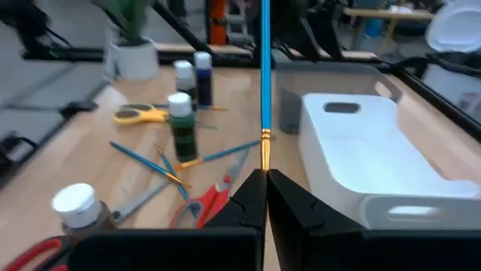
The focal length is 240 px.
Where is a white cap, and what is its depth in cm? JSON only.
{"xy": [76, 202], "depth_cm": 17.4}
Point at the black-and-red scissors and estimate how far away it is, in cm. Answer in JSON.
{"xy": [209, 203], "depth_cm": 28.7}
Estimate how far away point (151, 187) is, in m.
0.31
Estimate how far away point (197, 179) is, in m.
0.33
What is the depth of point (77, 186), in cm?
18.6
